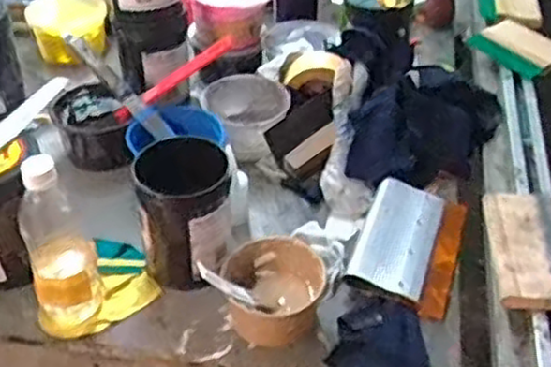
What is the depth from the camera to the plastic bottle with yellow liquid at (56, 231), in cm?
78.2
